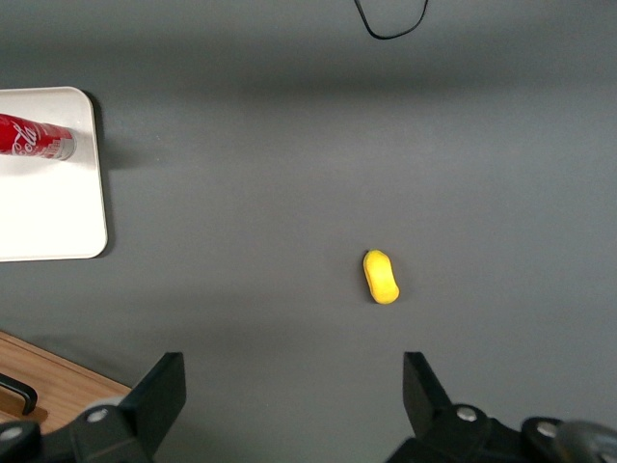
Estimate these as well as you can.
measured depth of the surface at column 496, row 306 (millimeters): 610
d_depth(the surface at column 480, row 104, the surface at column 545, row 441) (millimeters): 488
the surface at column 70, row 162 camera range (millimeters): 582
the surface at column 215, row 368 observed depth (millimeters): 623
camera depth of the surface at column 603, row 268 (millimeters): 603
